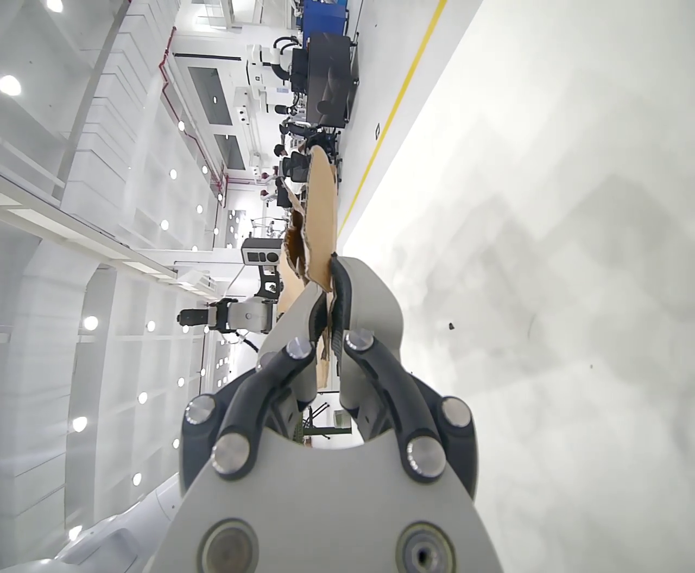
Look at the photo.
Need to know the nearer one: pixel (120, 71) or pixel (246, 205).
pixel (120, 71)

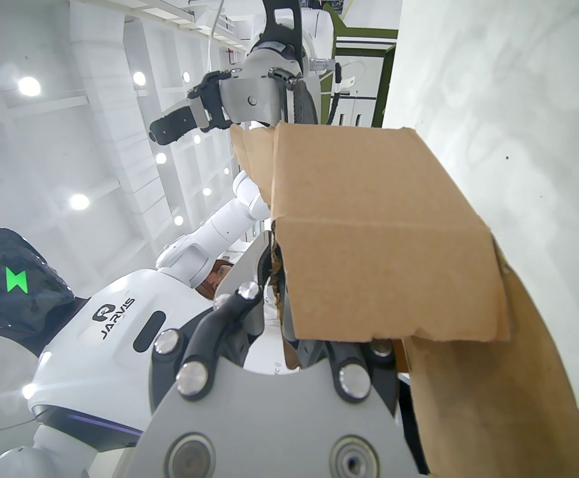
Need to know the nearer one: pixel (130, 370) or pixel (338, 66).
pixel (338, 66)

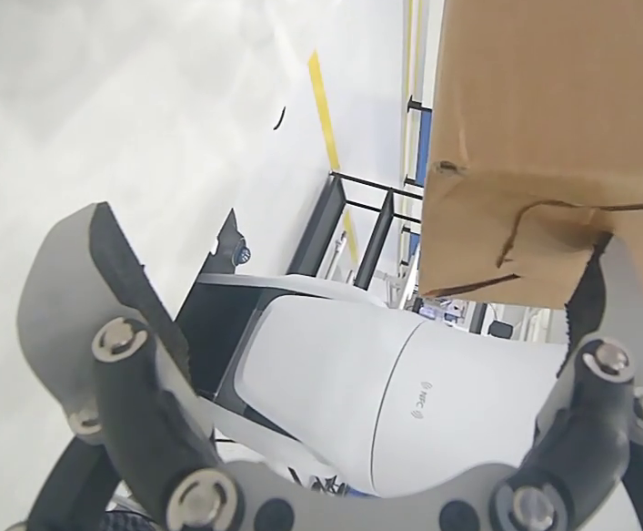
Need to know the nearer one: pixel (40, 198) or pixel (180, 49).
pixel (40, 198)

